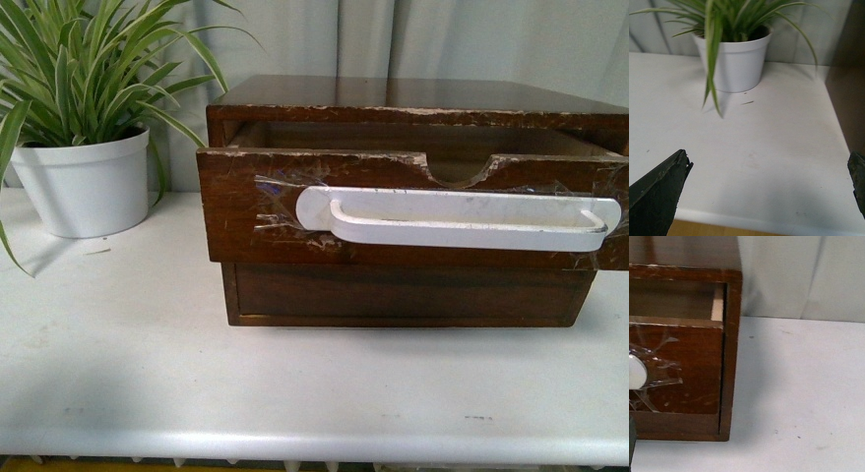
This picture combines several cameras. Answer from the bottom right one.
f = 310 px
closer to viewer pixel [788, 395] vs pixel [635, 325] ... pixel [635, 325]
pixel [812, 243] depth estimate (cm) ... 56.4
depth of pixel [845, 435] (cm) ... 40.7
lens-to-pixel [803, 442] distance (cm) ... 38.9
distance camera to pixel [700, 435] (cm) ... 36.5
